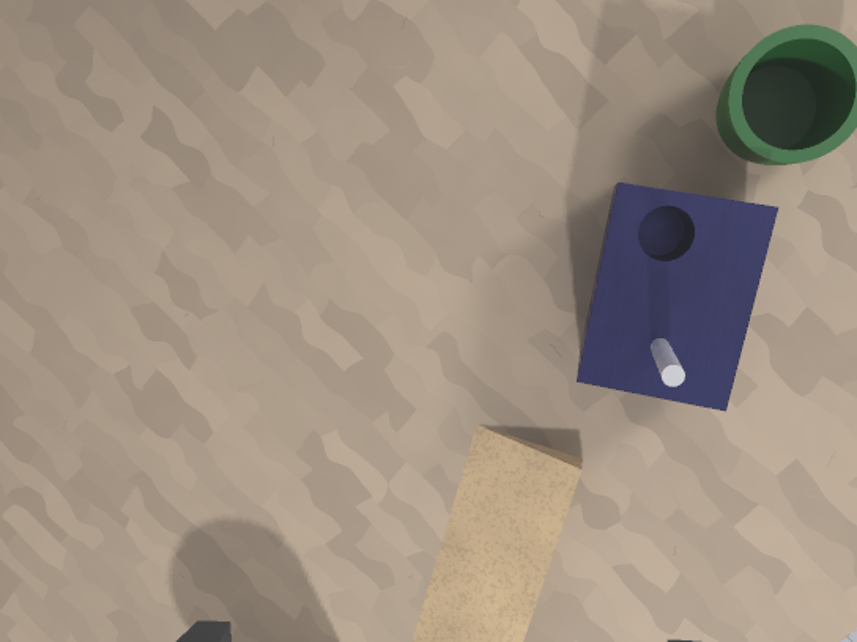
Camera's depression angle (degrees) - 76°
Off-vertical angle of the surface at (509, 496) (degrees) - 73°
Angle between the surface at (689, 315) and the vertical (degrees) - 90°
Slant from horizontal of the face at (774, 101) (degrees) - 0°
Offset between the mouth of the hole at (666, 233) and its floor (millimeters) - 39 mm
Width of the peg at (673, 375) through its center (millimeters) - 7 mm
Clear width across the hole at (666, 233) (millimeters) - 21 mm
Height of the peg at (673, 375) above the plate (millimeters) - 55 mm
